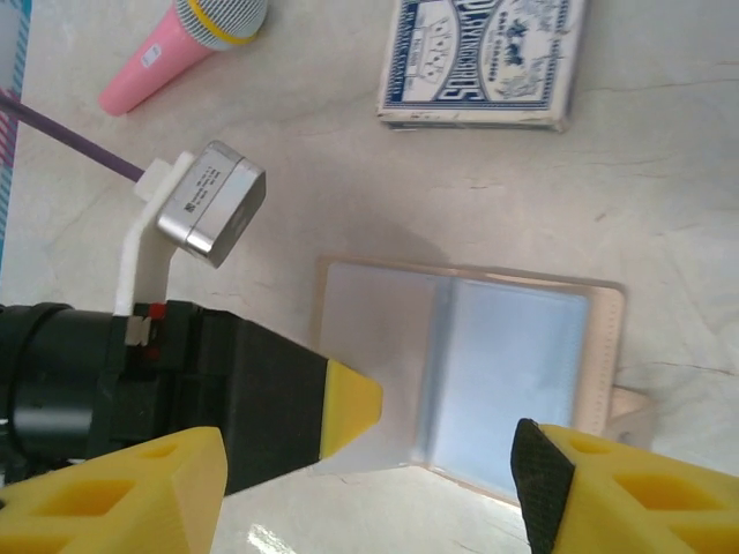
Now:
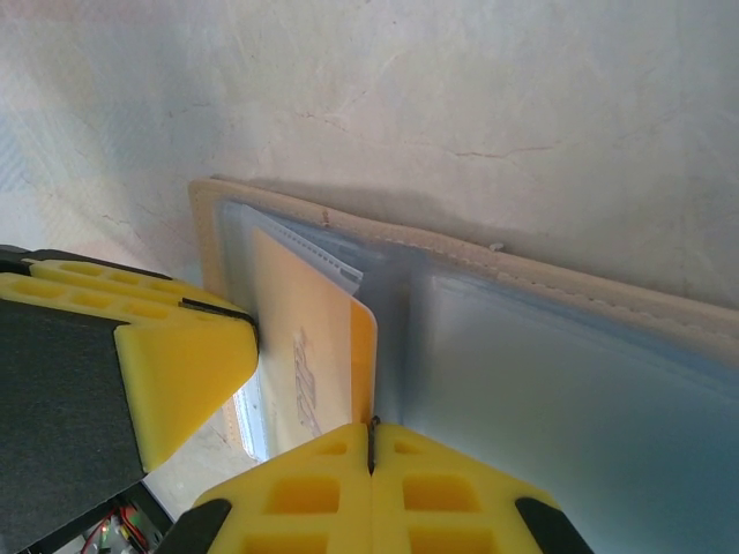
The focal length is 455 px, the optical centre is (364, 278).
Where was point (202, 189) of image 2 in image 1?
[315, 268]
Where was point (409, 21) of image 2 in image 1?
[442, 199]
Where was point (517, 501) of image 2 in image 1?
on the gripper
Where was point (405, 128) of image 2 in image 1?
[438, 234]
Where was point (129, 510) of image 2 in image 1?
out of view
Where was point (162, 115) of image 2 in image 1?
[296, 231]
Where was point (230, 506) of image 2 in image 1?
on the gripper
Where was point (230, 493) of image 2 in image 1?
on the gripper
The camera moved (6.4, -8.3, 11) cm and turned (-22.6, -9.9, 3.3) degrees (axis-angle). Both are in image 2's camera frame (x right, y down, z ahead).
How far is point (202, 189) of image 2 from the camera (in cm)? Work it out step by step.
Same point in image 1: (315, 268)
Lens distortion: small
Corrected for the turn = (315, 268) rotated by (22.6, 9.9, -3.3) degrees = (388, 78)
Shift in x = 388 − 202 = 186 px
Pixels from centre = 388 − 364 = 24 px
Depth = (focal length × move right − pixels from centre × move ahead) ÷ shift = (455 × 6.4 − 24 × 11) ÷ 186 = (2912 − 264) ÷ 186 = 2648 ÷ 186 = 14.2 cm
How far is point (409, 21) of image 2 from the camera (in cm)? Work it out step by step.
Same point in image 1: (442, 199)
Lens distortion: small
Corrected for the turn = (442, 199) rotated by (22.6, 9.9, -3.3) degrees = (537, -30)
Shift in x = 537 − 409 = 128 px
Pixels from centre = 537 − 364 = 173 px
Depth = (focal length × move right − pixels from centre × move ahead) ÷ shift = (455 × 6.4 − 173 × 11) ÷ 128 = (2912 − 1903) ÷ 128 = 1009 ÷ 128 = 7.9 cm
